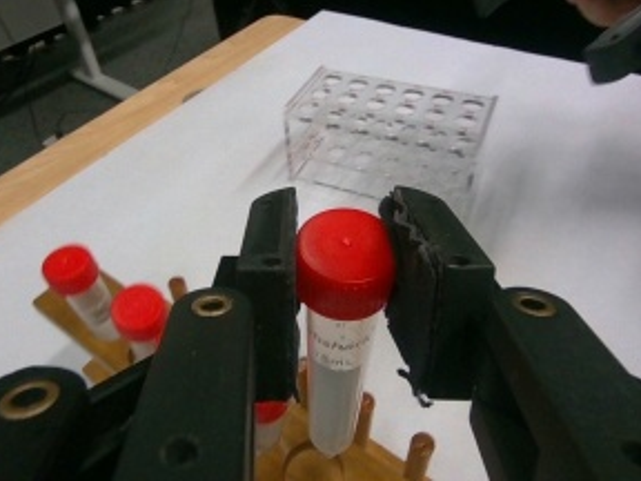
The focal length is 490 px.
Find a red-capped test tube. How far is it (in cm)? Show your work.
Pixel: (70, 266)
Endpoints: (72, 306), (101, 279)
Span in the image = √((101 - 72)² + (306 - 279)²) = 40 px
Actual span ≈ 1.7 cm
Depth = focal length × actual span / span in the image = 490 × 1.7 / 40 = 20.8 cm
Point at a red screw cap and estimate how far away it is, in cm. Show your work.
Pixel: (346, 252)
Endpoints: (344, 210), (344, 319)
Span in the image = 319 - 210 = 109 px
Actual span ≈ 2.0 cm
Depth = focal length × actual span / span in the image = 490 × 2.0 / 109 = 9.0 cm
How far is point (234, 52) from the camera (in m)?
0.671
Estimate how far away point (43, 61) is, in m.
2.060
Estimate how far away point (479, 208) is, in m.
0.396
